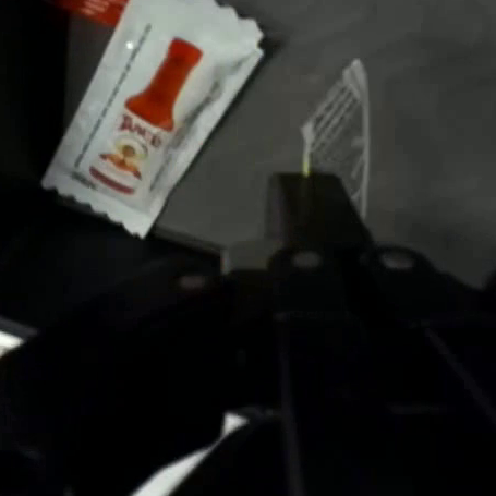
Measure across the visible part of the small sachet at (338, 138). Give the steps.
Real size ≈ 1.6 cm
Opposite edges: (305, 138), (367, 138)
Size in the image = 367 − 305 = 62 px
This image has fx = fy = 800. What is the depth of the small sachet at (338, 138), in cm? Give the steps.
Depth = focal length × real size ÷ size in the image = 800 × 1.6 ÷ 62 = 20.6 cm
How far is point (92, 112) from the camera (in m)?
0.225
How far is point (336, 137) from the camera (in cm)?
21.5
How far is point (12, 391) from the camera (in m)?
0.096
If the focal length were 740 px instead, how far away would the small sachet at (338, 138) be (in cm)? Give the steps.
Depth = focal length × real size ÷ size in the image = 740 × 1.6 ÷ 62 = 19.1 cm
